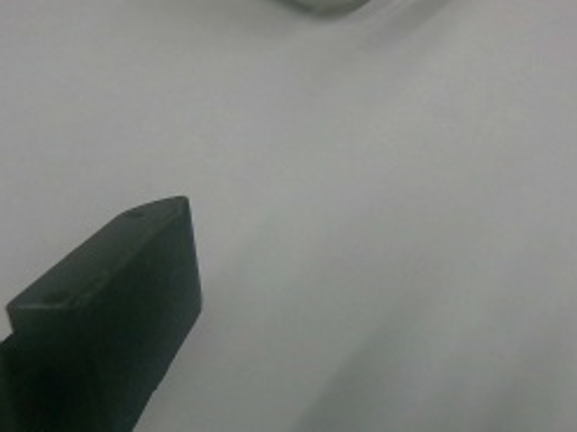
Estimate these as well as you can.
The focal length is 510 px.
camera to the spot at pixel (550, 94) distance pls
about 0.180 m
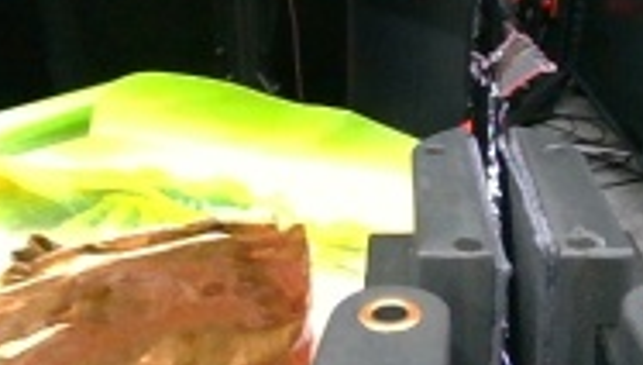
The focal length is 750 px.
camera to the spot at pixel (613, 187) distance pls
about 1.736 m
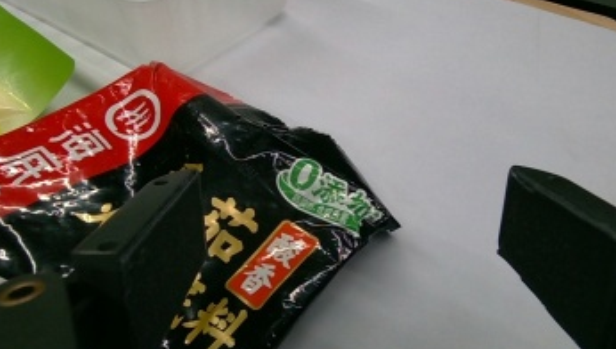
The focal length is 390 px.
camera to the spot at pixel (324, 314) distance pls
about 0.148 m
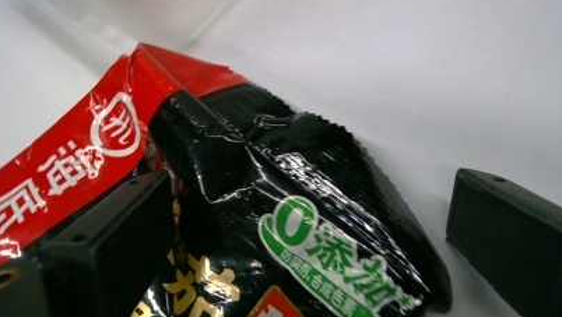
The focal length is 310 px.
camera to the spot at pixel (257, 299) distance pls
about 0.080 m
